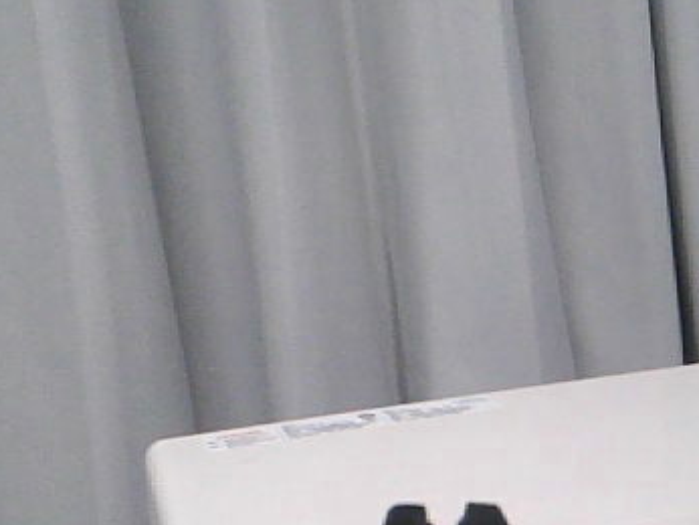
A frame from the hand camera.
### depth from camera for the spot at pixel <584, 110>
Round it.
~73 cm

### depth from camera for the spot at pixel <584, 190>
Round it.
~74 cm

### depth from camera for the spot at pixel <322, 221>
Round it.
~67 cm

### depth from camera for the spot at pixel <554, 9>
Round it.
~72 cm

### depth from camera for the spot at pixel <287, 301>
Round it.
~66 cm

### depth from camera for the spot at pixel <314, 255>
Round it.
~67 cm

